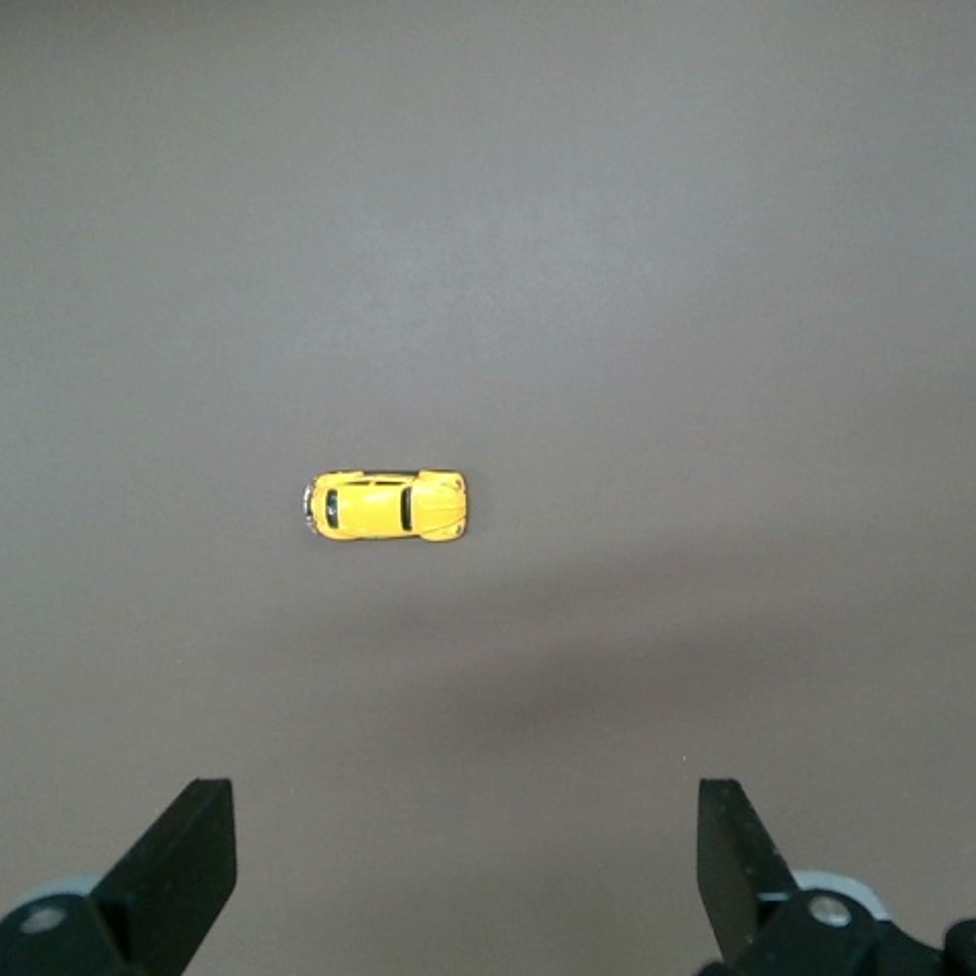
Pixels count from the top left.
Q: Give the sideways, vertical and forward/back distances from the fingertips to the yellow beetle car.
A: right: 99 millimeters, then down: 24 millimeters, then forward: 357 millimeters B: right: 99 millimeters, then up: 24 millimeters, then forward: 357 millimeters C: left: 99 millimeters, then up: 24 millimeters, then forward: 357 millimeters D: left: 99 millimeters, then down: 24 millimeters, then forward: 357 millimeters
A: C
